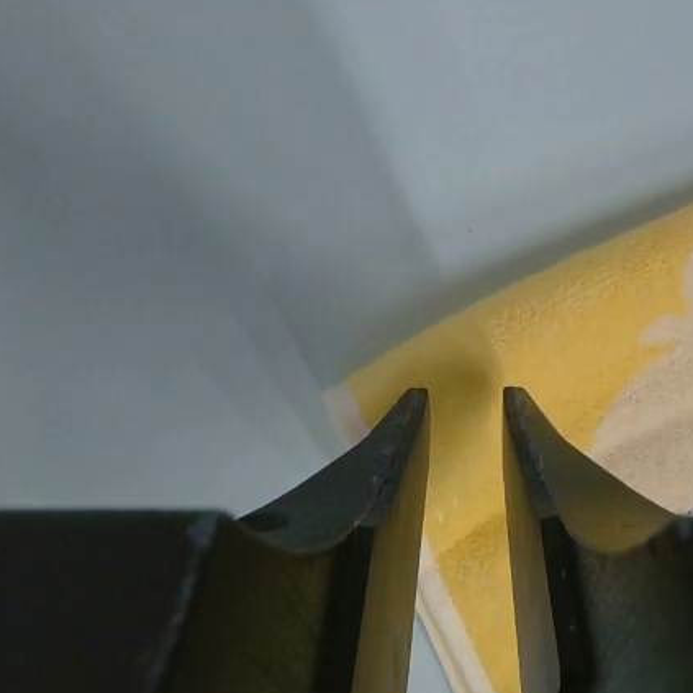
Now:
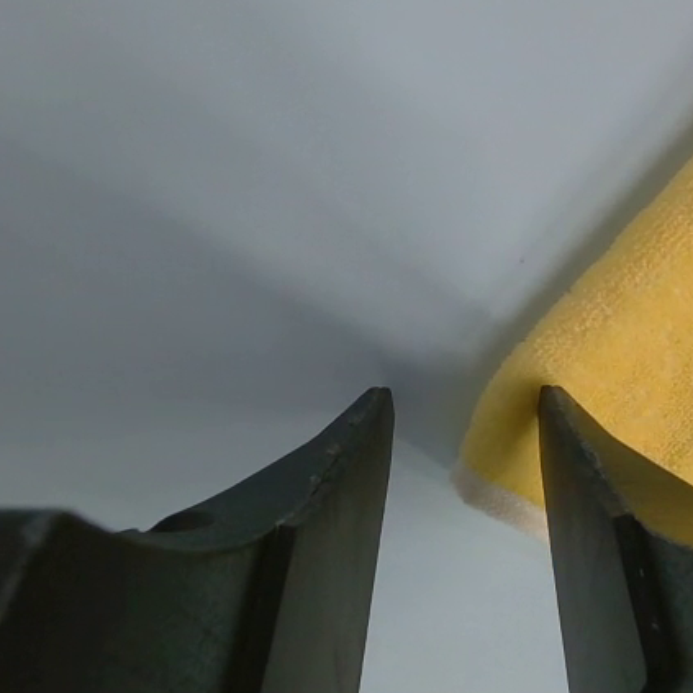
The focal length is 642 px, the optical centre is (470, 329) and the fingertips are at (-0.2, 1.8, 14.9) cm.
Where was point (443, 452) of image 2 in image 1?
[322, 370]
